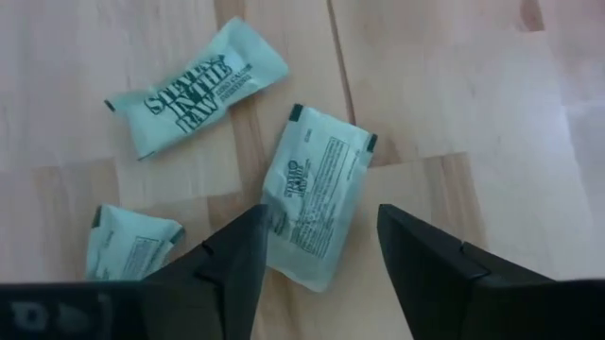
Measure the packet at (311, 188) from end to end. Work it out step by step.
Actual size: about 5.9 cm
Endpoints: (284, 273), (334, 118)
Size in pixels = sqrt((334 - 284)^2 + (273 - 118)^2) = 163 px
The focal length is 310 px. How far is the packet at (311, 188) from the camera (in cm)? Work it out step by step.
Depth = focal length * actual size / size in pixels = 310 * 5.9 / 163 = 11.2 cm
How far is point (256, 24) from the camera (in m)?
0.118
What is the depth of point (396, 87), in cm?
11.8
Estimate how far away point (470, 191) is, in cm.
11.6
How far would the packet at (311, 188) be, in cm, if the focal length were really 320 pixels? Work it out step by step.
Depth = focal length * actual size / size in pixels = 320 * 5.9 / 163 = 11.6 cm
